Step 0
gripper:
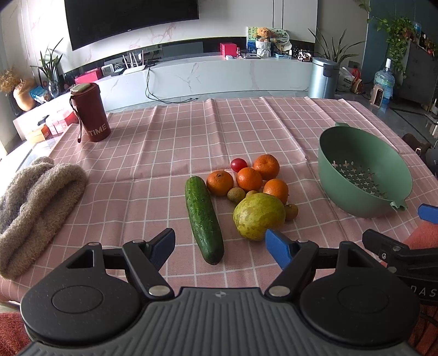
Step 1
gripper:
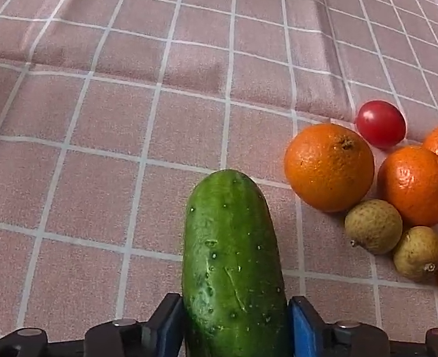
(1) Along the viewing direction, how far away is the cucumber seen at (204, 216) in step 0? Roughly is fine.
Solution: approximately 27 centimeters
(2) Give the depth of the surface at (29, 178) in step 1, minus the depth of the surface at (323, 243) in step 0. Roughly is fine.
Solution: -8 centimeters
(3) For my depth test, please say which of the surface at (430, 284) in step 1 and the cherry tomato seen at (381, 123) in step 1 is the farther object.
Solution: the cherry tomato seen at (381, 123) in step 1
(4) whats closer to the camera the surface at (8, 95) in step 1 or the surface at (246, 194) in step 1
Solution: the surface at (246, 194) in step 1
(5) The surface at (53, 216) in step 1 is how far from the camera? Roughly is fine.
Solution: approximately 18 centimeters
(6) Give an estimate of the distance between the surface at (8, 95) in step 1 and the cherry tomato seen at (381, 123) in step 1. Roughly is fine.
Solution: approximately 20 centimeters
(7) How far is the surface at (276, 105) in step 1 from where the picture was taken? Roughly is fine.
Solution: approximately 24 centimeters
